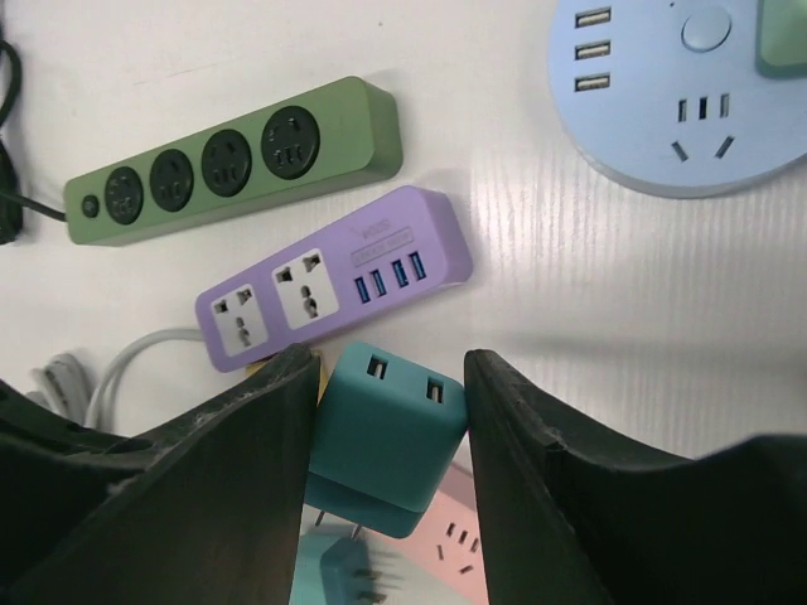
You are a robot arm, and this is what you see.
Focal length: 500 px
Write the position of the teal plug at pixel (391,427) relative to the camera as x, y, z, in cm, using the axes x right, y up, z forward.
(-0.2, -3.5, 13.3)

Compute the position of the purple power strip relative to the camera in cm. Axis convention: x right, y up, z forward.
(-0.1, 2.3, 22.7)

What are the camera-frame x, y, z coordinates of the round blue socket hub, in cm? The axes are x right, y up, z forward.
(10.0, 7.3, 17.5)

